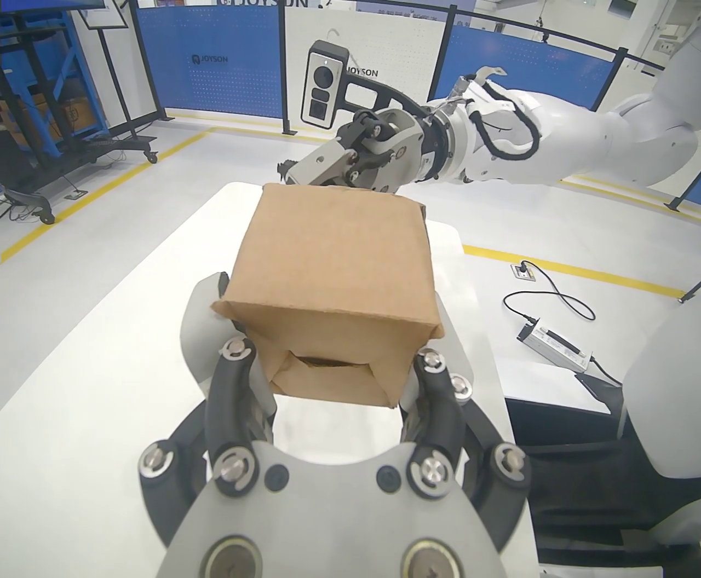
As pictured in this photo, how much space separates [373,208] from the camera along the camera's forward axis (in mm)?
115

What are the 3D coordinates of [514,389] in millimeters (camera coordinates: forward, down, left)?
(624, 236, -440)

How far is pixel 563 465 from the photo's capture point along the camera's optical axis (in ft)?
1.777

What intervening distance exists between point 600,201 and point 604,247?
0.965m

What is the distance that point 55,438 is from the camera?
0.805 feet

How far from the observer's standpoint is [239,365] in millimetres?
82

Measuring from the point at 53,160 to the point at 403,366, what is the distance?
2.787 meters

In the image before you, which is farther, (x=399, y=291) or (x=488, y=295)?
(x=488, y=295)

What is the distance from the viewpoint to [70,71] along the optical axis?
1.904m

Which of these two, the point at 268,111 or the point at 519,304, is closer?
the point at 519,304

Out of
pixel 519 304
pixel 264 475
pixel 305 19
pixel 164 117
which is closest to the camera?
pixel 264 475

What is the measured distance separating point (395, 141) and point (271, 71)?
3168mm

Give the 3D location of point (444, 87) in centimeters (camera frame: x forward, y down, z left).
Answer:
(233.6, -192.2, -102.2)

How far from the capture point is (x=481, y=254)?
163.3cm

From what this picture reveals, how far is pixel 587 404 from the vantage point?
598mm

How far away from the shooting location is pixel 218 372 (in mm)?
80

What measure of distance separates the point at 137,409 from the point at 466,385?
34.1 cm
